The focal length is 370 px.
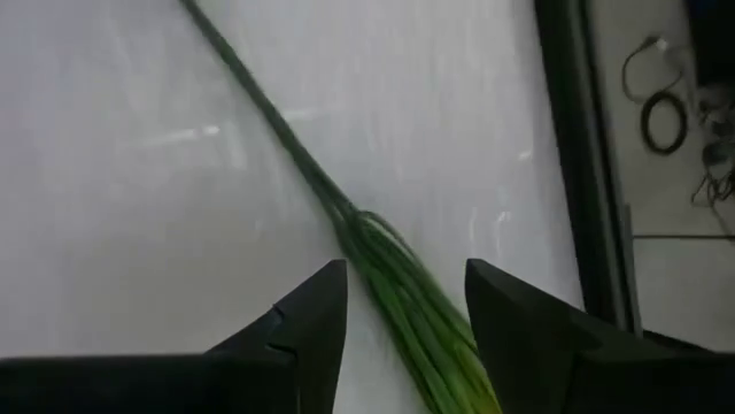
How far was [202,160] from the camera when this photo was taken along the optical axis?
12.6 cm

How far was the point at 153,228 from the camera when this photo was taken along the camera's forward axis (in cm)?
12.1

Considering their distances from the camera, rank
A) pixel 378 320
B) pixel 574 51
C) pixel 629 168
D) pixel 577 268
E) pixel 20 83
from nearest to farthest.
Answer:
pixel 20 83 → pixel 378 320 → pixel 574 51 → pixel 577 268 → pixel 629 168

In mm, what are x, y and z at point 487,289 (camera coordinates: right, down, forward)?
(28, 19, 87)

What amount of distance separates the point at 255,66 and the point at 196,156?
38 millimetres

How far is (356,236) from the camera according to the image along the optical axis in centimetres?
14.4

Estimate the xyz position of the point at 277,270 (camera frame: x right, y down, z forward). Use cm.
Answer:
(-3.4, 2.3, 13.8)

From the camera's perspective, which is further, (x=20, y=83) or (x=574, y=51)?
(x=574, y=51)

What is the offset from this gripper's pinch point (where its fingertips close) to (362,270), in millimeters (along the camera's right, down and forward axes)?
(-13, 6, 38)

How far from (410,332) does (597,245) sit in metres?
0.118

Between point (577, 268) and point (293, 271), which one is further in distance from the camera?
point (577, 268)

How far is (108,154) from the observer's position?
0.115 m

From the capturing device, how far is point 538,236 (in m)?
0.192

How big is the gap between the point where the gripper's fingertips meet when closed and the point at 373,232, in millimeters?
40

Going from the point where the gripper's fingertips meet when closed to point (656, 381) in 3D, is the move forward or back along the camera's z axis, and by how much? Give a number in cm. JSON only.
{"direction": "back", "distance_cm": 6.6}

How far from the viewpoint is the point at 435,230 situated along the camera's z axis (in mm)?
166

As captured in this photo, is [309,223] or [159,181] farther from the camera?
[309,223]

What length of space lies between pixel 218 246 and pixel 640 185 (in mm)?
2052

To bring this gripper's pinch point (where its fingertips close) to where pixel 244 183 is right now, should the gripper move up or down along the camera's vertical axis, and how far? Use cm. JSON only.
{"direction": "up", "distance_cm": 2.8}

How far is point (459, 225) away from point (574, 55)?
0.343 feet

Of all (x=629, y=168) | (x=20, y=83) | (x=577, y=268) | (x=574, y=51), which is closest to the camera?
(x=20, y=83)

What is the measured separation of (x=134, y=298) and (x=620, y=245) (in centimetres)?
22.4

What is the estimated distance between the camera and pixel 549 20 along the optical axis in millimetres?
185

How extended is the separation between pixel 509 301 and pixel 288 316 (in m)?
0.045

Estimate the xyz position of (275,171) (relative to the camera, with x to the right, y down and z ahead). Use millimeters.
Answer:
(-35, -14, 136)

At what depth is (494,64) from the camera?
0.176m

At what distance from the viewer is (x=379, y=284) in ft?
0.484
